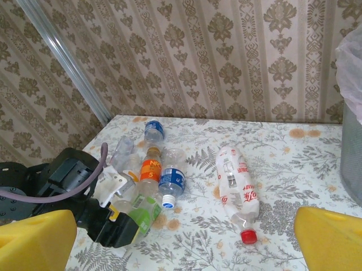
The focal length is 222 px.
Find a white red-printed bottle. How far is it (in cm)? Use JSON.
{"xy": [237, 189], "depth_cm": 50.8}
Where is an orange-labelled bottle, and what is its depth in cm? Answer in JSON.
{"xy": [151, 170], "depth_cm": 59.7}
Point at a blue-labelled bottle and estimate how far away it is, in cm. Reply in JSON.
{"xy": [170, 182], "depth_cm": 54.4}
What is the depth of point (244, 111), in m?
0.71
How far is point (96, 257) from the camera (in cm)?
51.8
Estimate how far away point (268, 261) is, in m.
0.40
